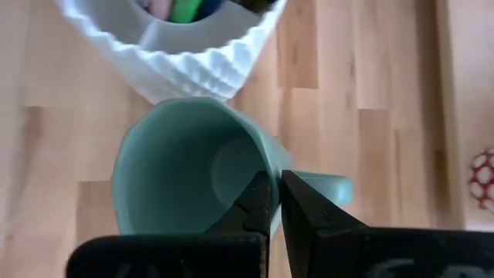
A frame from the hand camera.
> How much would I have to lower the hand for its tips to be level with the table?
13 centimetres
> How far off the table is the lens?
24 centimetres
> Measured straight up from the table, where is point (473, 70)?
5 centimetres
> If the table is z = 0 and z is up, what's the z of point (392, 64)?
0 centimetres
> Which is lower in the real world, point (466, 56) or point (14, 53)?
point (14, 53)
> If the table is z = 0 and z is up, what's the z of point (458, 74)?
5 centimetres
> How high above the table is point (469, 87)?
5 centimetres
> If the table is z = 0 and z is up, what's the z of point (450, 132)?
4 centimetres
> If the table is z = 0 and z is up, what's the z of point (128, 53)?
12 centimetres
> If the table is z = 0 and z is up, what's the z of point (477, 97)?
5 centimetres
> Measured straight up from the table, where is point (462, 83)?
5 centimetres
